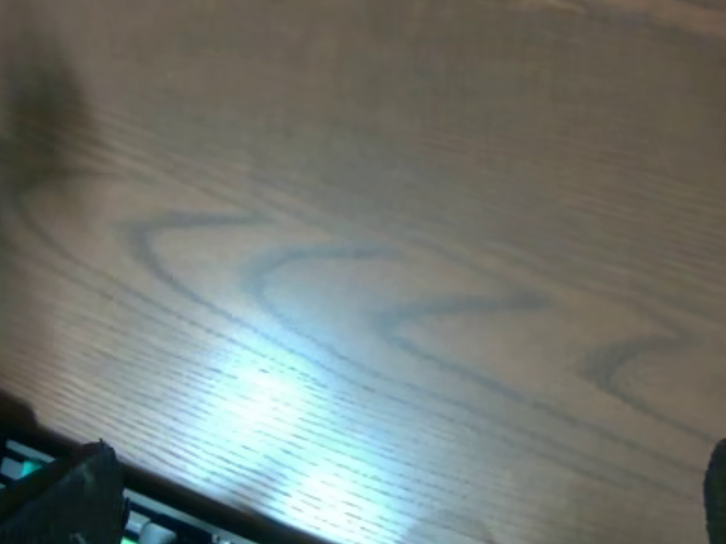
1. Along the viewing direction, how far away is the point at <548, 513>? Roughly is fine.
370mm
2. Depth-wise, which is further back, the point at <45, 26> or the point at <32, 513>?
the point at <45, 26>
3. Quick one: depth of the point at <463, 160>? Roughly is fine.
383mm
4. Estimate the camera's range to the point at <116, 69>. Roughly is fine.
451mm
